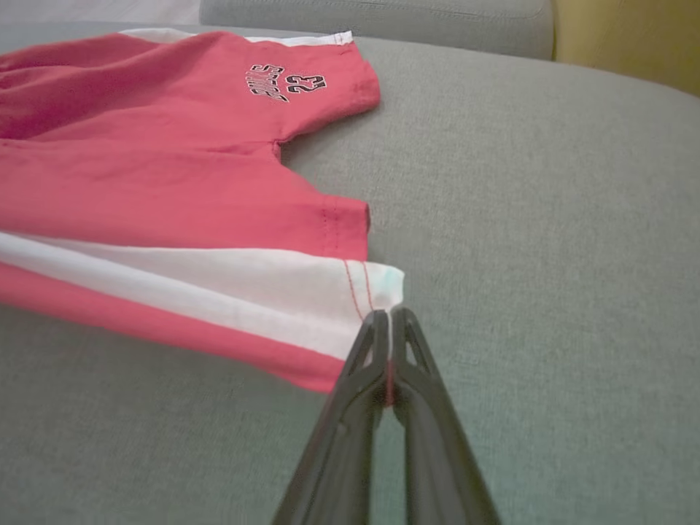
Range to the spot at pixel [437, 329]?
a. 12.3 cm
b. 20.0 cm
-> b. 20.0 cm
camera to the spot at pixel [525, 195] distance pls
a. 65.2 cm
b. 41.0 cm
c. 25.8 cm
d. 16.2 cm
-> c. 25.8 cm
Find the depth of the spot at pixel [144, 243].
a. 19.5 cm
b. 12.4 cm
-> a. 19.5 cm
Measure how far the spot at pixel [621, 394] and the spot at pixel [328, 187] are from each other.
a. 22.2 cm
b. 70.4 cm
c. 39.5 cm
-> a. 22.2 cm
